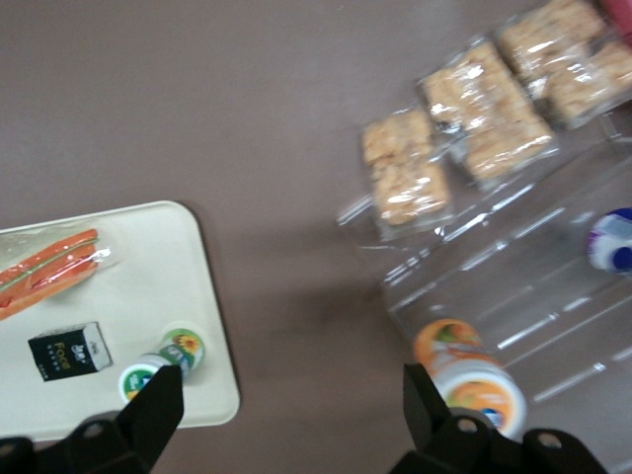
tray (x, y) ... [119, 286]
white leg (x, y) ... No white leg in view.
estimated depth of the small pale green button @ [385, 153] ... Small pale green button not visible.
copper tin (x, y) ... Not found.
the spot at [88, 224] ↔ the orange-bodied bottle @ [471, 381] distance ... 41 cm.
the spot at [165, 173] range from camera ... 40 cm.
